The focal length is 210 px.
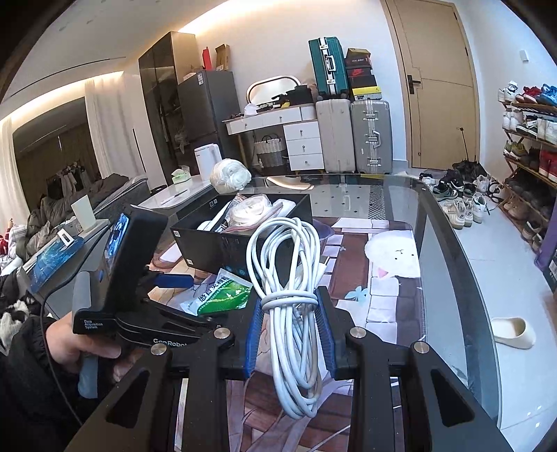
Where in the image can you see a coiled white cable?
[289,278]

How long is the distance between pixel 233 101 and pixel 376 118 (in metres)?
1.69

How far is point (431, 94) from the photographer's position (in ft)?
4.74

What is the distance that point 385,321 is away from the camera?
0.601 ft

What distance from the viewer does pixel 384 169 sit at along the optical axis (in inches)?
67.71

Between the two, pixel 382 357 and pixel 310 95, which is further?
pixel 310 95

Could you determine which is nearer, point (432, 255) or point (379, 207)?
point (432, 255)

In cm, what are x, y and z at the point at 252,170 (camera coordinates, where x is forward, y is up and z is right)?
(252.2, 87.4, -45.6)

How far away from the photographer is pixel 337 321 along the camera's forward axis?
0.09 metres

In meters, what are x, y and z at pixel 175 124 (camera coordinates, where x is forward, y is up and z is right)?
(2.226, 1.535, -1.494)

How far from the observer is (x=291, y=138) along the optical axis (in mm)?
1908

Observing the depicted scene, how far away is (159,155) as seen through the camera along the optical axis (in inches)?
100.12

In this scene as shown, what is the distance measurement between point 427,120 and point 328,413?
8.259 feet

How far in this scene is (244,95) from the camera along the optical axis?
215.0cm

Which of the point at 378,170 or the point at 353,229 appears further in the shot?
the point at 378,170

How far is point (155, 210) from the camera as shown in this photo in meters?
1.02

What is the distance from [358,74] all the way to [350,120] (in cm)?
50.0

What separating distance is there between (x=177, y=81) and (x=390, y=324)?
2.94 metres
